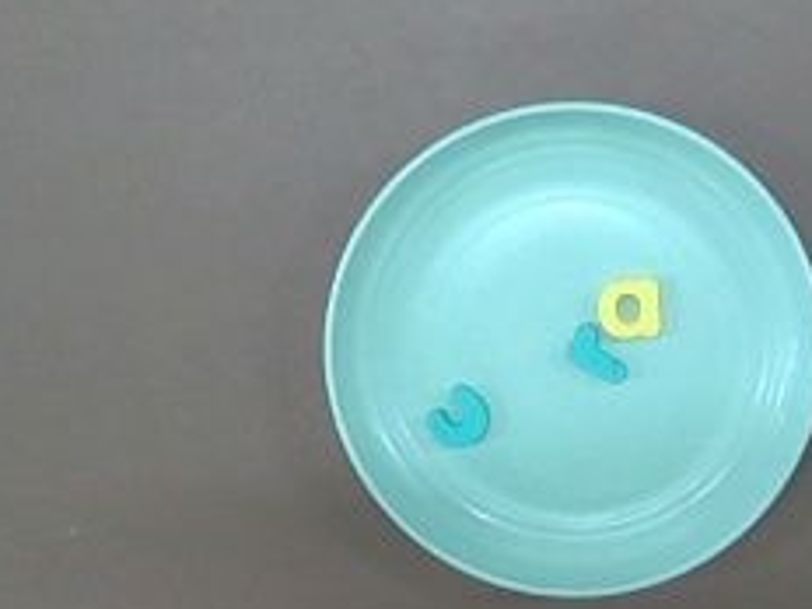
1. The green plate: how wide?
19.5 centimetres
